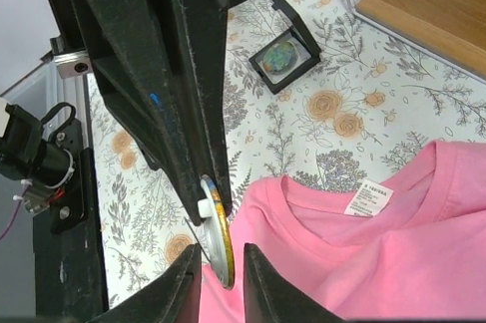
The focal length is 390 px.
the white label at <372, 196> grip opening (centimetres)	2.7
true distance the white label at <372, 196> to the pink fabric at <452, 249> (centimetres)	8.3
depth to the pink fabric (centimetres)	32.9
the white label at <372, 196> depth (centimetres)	37.6
